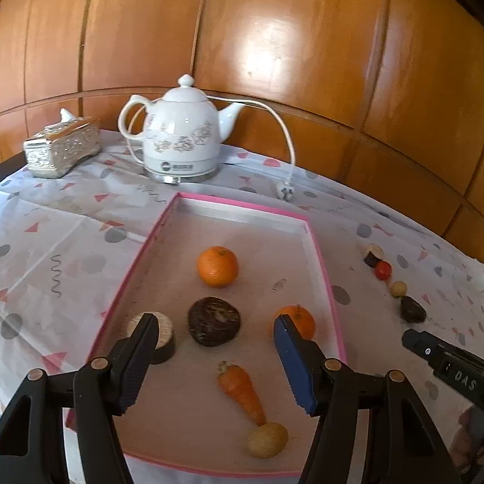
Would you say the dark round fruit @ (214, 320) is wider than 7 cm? Nope
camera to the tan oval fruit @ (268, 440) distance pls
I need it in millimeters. 115
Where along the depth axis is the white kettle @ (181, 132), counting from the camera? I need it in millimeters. 342
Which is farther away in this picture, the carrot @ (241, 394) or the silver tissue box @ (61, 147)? silver tissue box
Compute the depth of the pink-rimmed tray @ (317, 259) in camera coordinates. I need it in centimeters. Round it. 24
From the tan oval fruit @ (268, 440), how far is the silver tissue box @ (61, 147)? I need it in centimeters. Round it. 56
